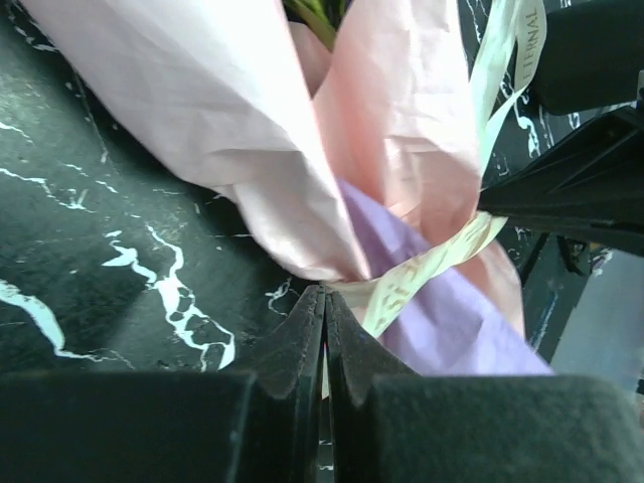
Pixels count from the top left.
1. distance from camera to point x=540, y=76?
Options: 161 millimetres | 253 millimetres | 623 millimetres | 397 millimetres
397 millimetres
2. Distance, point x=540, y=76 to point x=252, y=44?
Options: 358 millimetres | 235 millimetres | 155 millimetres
358 millimetres
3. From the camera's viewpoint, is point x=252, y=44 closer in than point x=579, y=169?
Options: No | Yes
Yes
